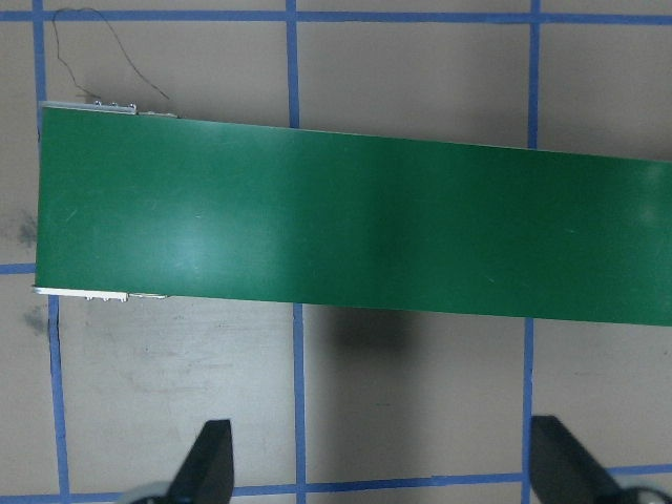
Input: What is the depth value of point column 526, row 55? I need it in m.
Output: Approximately 0.493 m.
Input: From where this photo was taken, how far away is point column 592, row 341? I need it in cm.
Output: Approximately 51.8 cm.
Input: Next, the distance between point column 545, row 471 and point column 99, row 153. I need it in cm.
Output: Approximately 40.4 cm.
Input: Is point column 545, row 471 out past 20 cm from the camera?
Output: No.
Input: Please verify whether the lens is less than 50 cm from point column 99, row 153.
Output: Yes.
